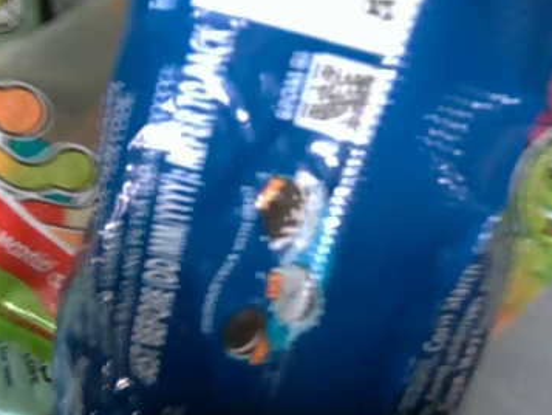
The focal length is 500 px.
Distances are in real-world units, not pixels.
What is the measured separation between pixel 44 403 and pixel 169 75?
8.1 centimetres

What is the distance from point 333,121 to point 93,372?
0.04 meters

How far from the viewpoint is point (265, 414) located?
0.194 ft

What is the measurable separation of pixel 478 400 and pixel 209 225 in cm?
8.7

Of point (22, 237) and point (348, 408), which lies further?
point (22, 237)

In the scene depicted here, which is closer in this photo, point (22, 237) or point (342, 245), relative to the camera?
point (342, 245)

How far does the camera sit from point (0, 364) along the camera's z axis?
0.298 feet

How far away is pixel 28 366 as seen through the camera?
3.72 inches

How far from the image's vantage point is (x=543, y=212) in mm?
79

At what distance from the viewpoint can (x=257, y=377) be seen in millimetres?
58

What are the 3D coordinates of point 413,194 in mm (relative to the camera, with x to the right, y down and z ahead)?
(15, -1, 56)

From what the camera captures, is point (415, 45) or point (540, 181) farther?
point (540, 181)

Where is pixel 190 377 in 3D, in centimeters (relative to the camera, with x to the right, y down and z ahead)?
(-1.0, 2.0, 5.7)

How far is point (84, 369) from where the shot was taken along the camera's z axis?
0.193 ft

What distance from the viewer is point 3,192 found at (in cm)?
7.9

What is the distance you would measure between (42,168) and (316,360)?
54 mm

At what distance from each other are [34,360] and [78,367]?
43mm

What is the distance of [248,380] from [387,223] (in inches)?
0.94

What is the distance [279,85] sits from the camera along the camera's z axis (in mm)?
52

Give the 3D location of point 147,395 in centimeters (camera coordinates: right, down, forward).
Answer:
(-1.5, 2.2, 5.8)

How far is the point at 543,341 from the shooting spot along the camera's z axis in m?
0.11
